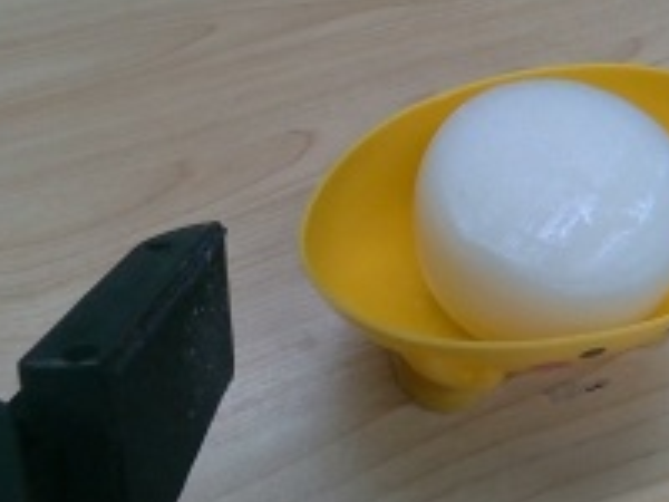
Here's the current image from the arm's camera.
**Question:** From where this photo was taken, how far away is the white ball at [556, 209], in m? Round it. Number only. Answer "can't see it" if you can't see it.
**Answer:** 0.15

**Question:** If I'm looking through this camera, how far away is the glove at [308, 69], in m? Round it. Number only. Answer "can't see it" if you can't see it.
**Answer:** can't see it

